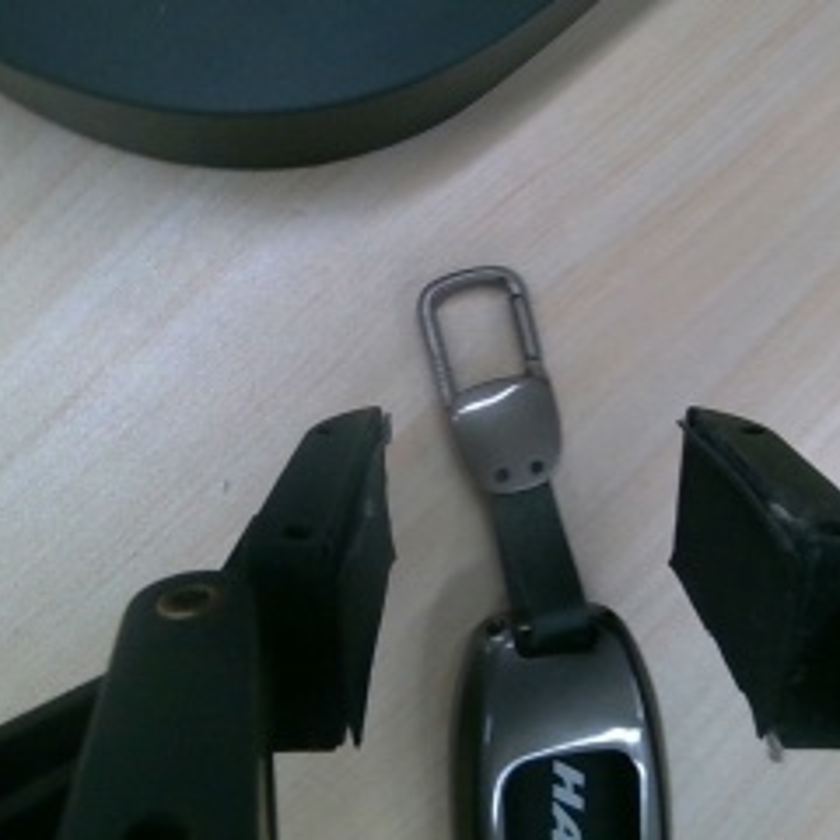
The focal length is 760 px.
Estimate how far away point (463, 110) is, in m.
0.146
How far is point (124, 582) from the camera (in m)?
0.138
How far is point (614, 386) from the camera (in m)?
0.153
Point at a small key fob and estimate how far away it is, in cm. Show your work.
Pixel: (561, 778)
Endpoints: (460, 722), (656, 722)
Apparent size = 656 − 460 = 196 px
Physical size ≈ 3.5 cm
Depth = focal length × physical size / apparent size = 760 × 3.5 / 196 = 13.6 cm
